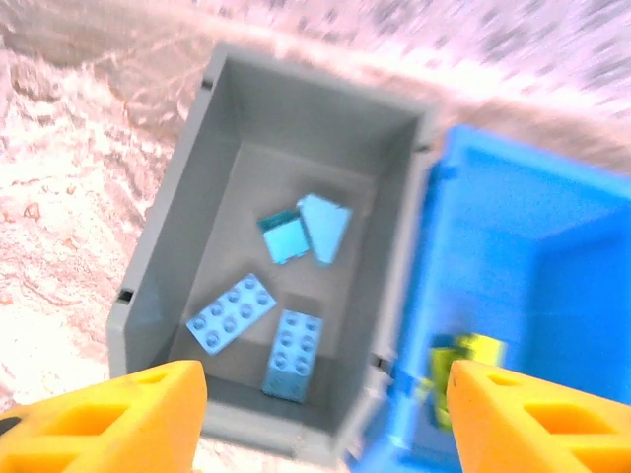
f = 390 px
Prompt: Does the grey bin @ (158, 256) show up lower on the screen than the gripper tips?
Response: No.

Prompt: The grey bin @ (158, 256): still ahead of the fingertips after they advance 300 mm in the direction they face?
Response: No.

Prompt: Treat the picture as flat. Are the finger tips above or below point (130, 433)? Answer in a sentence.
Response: In the picture, the finger tips are above point (130, 433).

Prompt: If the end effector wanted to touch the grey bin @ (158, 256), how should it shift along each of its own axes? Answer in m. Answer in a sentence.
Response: In the gripper frame, the offset from the fingertips to the grey bin @ (158, 256) is 0.096 m to the left, 0.034 m down and 0.126 m forward.

